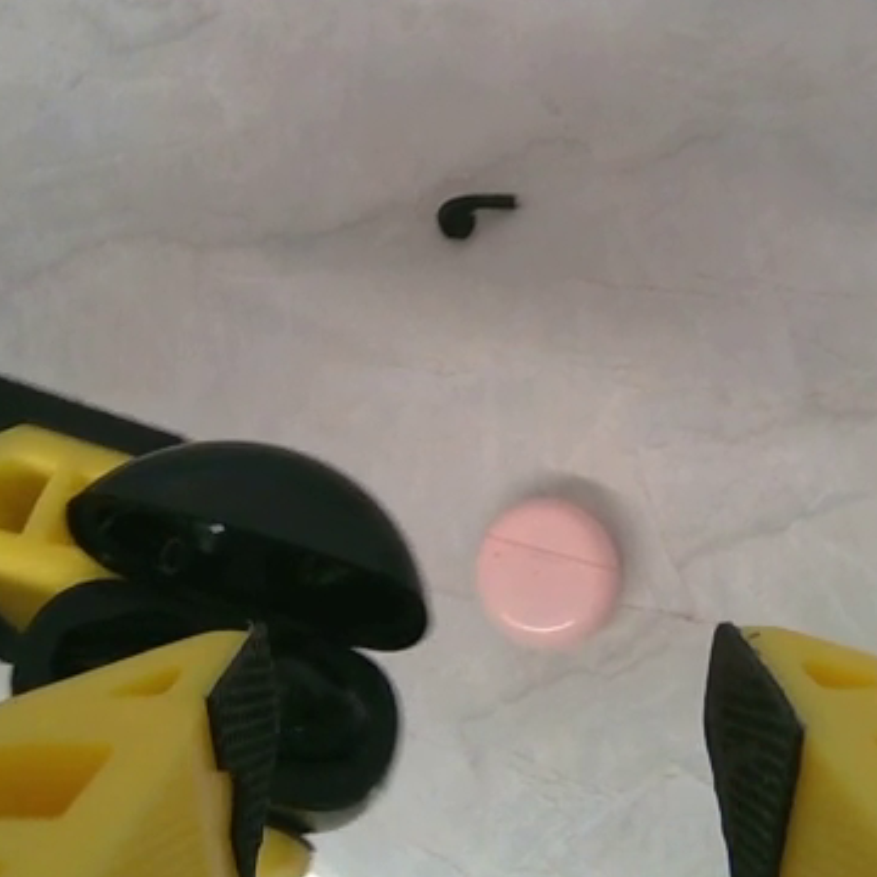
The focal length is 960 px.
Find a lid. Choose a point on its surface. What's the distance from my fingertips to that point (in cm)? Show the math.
Where the fingertips would meet: pixel (488, 678), depth ~ 9.3 cm
Lid: pixel (259, 532), depth ~ 11.5 cm
Ahead = object depth - fingertip depth = 11.5 - 9.3 = 2.2 cm
Right of the fingertips ~ -2.7 cm
Down from the fingertips ~ -0.9 cm
Total distance = sqrt(ahead**2 + right**2 + down**2) = sqrt(2.2**2 + (-2.7)**2 + (-0.9)**2) = 3.6 cm
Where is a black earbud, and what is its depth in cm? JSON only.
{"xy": [454, 218], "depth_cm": 38.1}
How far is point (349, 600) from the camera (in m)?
0.12
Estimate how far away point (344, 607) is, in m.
0.12
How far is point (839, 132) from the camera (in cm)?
34.4
